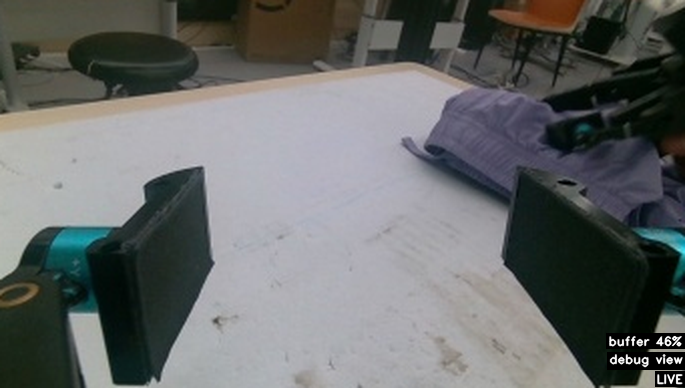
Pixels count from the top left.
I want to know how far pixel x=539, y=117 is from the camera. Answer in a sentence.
Relative to the camera, pixel x=539, y=117 sits at a depth of 37.0 centimetres.

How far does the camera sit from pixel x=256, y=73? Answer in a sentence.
The camera sees pixel x=256, y=73 at a depth of 237.8 centimetres.

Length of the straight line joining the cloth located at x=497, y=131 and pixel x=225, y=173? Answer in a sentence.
From the cloth located at x=497, y=131 to pixel x=225, y=173 it is 22.7 centimetres.

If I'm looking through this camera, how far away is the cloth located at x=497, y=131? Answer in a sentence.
The depth of the cloth located at x=497, y=131 is 37.4 centimetres.

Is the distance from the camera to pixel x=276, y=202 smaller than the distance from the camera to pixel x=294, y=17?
yes

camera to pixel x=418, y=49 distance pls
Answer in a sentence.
The distance from the camera to pixel x=418, y=49 is 144.2 centimetres.

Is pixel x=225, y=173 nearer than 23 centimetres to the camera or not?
no

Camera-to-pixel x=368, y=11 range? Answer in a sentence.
The camera sees pixel x=368, y=11 at a depth of 227.1 centimetres.

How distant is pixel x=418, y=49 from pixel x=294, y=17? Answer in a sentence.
Pixel x=418, y=49 lies at a distance from pixel x=294, y=17 of about 130.1 centimetres.

